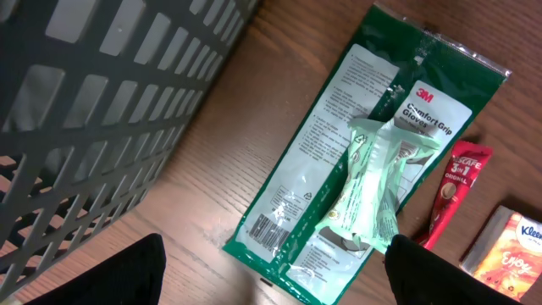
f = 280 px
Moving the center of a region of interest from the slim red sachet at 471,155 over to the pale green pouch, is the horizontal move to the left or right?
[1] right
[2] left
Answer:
2
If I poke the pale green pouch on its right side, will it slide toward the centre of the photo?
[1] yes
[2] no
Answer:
1
